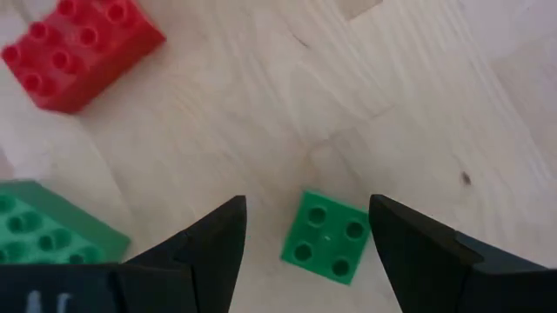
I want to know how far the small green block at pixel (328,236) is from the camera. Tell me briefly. About 115 mm.
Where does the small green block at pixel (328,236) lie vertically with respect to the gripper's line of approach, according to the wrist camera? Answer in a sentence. Jog 15 mm down.
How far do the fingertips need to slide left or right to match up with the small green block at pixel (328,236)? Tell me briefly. 9 mm right, approximately.
